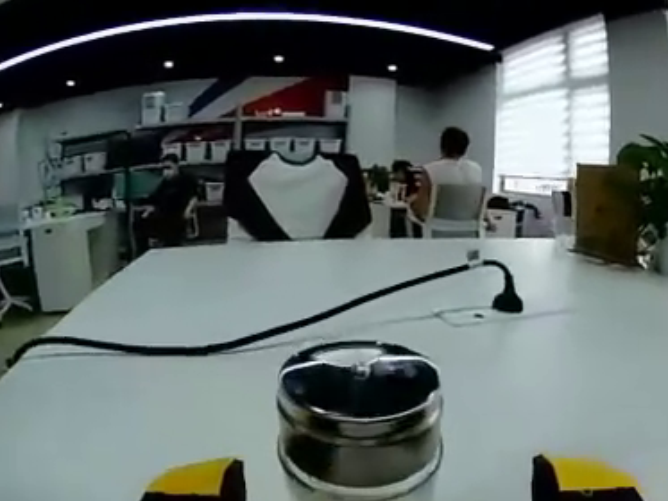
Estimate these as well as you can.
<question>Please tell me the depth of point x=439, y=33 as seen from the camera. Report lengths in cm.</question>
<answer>326.9</answer>
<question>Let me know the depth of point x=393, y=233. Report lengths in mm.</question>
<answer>2854</answer>
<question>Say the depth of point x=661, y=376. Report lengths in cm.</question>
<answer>21.5</answer>
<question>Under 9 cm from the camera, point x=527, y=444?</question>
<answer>no</answer>
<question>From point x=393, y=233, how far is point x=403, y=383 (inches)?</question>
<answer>110.5</answer>
